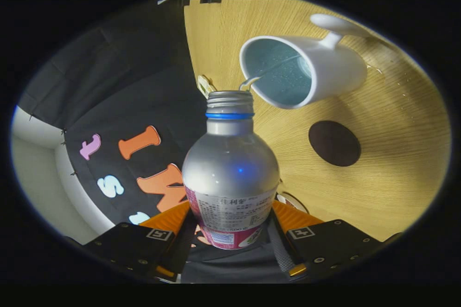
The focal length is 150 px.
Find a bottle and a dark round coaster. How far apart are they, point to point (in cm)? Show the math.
Bottle: pixel (231, 171), depth ≈ 7.6 cm
Dark round coaster: pixel (332, 138), depth ≈ 13.6 cm
Gap in the image plane ≈ 11.7 cm
Depth gap = 13.6 − 7.6 = 6.0 cm
Total distance = √(gap in the image plane² + depth gap²) = √(11.7² + 6.0²) = 13.1 cm
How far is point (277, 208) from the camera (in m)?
0.111
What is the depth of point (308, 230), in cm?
6.7
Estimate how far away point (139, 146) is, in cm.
62.3
